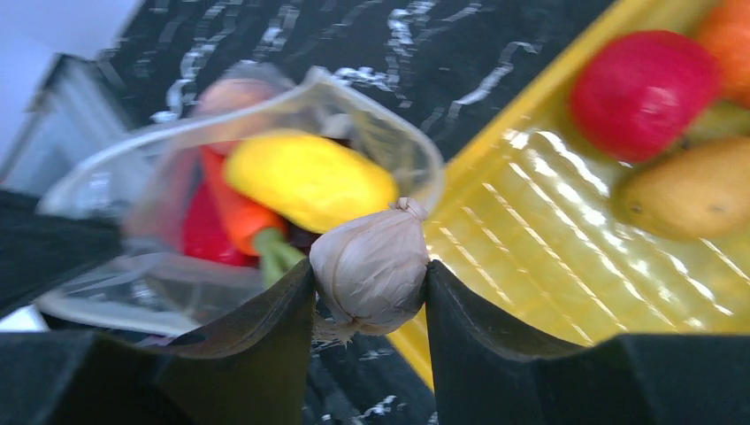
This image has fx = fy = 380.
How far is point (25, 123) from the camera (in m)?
0.506
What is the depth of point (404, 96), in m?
0.341
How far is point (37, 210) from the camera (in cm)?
14.1
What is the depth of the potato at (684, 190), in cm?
23.6
